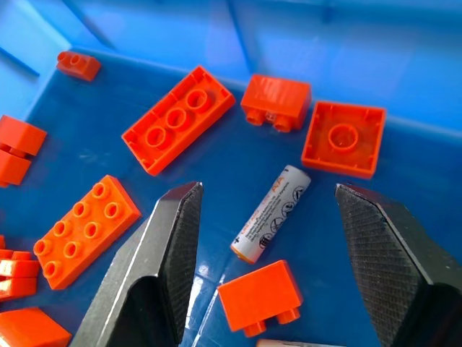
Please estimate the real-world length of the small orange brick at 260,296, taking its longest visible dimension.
Roughly 0.032 m
